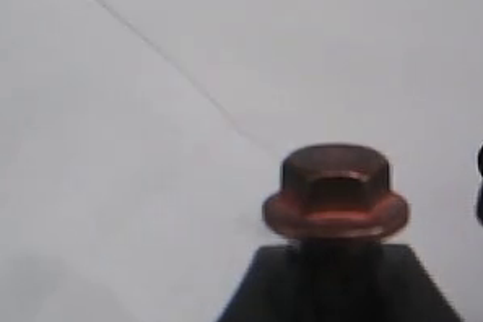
> The coppery hex bolt at (335, 194) width? Give it in cm. Leave out the unit.
1.5
> Depth estimate for the coppery hex bolt at (335, 194), please. Give it in cm. Leave out the unit.
10.2
